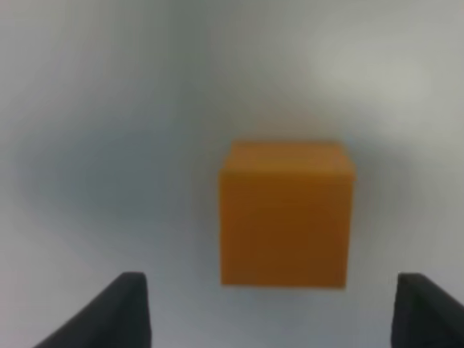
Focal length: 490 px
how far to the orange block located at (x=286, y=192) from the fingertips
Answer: 2.9 centimeters
